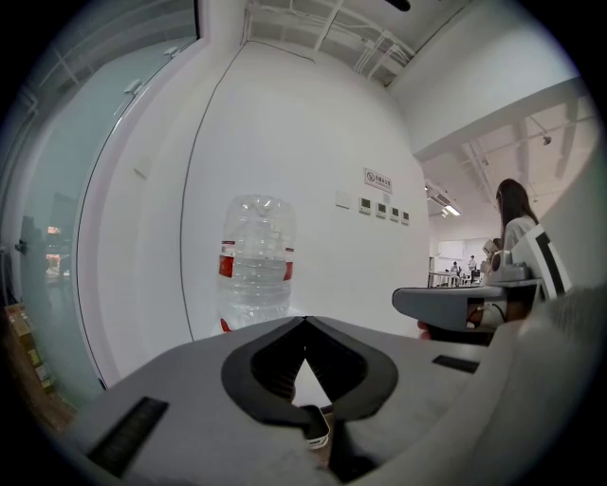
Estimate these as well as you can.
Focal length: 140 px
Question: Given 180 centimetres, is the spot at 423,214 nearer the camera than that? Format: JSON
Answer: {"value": true}

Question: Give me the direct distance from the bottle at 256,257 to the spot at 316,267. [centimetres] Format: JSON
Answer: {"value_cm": 38.4}

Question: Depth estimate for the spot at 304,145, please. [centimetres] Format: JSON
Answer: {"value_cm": 71.4}

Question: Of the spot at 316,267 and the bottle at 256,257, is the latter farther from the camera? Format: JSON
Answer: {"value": false}

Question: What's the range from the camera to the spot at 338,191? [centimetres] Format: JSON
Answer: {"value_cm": 76.8}

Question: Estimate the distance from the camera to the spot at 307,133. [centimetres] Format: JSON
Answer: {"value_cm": 72.3}

